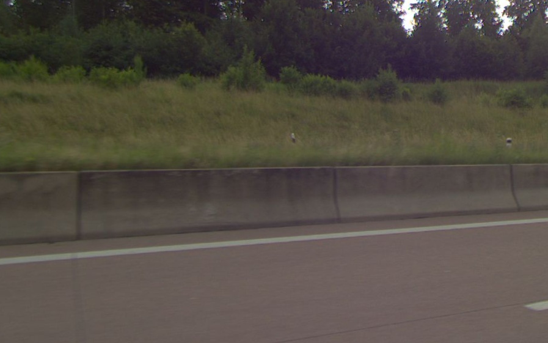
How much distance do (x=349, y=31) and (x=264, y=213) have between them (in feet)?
188

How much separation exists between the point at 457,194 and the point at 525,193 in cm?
151

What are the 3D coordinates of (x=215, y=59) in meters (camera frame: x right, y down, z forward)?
(-5.34, -10.38, 59.58)

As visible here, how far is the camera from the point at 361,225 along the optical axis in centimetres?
867

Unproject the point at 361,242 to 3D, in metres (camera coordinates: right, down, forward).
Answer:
(1.09, 0.85, 7.46)

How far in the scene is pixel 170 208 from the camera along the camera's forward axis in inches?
339

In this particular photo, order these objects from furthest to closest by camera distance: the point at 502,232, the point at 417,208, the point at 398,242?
the point at 417,208 → the point at 502,232 → the point at 398,242

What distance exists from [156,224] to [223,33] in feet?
208

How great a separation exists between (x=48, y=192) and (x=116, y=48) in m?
51.6

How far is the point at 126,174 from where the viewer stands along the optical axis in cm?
848

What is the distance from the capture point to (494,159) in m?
10.5

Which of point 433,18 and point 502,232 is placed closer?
point 502,232

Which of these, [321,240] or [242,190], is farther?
[242,190]

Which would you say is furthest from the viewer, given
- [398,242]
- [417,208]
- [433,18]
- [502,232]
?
[433,18]

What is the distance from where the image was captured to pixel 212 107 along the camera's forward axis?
35360mm

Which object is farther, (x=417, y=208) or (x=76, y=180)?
(x=417, y=208)

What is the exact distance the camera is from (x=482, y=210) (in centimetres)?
984

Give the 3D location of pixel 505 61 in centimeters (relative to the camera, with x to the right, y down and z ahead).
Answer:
(2719, -1241, 6705)

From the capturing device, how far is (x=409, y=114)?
3948 cm

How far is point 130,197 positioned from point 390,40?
58632 millimetres

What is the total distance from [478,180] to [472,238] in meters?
3.06

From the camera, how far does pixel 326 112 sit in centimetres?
3758

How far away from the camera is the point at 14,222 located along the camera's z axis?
8029mm
